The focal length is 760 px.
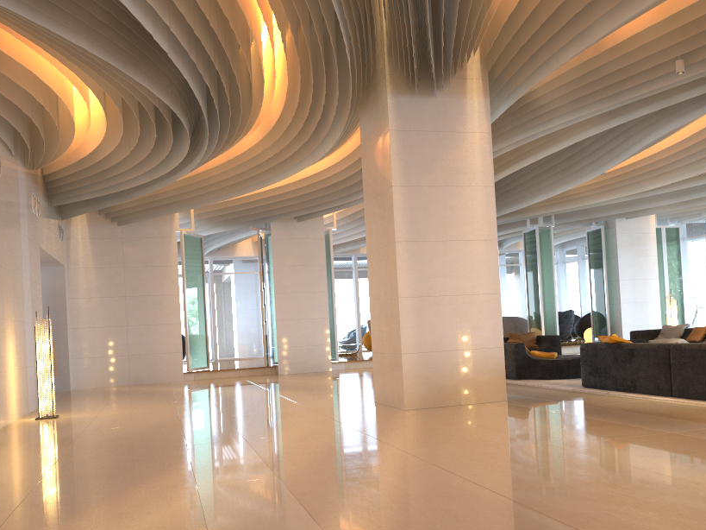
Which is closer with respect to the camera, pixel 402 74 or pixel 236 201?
pixel 402 74

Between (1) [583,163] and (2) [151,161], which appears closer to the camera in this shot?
(2) [151,161]

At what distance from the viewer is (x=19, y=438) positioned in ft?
26.5

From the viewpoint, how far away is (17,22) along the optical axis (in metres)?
7.06

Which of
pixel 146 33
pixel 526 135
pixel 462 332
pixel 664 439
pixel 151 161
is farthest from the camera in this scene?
pixel 151 161

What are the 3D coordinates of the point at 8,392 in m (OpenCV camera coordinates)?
(-4.28, 1.59, 9.81)

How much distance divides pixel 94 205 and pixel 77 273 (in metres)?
2.59

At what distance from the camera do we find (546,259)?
66.4 feet

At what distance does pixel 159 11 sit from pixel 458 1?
2494 millimetres

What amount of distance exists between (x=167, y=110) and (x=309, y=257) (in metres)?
8.67

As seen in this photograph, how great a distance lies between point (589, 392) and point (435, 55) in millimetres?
4392

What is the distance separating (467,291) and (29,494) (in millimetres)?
5176

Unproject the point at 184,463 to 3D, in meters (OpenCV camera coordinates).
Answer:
(-1.25, 1.47, 5.72)

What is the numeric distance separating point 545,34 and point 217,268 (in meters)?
18.8

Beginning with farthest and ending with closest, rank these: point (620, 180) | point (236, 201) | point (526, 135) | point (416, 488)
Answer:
point (236, 201), point (620, 180), point (526, 135), point (416, 488)

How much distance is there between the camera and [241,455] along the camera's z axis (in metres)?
5.91

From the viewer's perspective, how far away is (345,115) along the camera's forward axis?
9699 millimetres

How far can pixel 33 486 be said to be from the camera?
5171 mm

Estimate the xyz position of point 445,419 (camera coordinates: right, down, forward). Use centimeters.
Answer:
(89, 150, 729)

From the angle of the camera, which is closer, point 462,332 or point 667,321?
point 462,332

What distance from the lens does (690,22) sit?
7.82m

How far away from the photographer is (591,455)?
4.89 m

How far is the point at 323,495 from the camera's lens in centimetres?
425
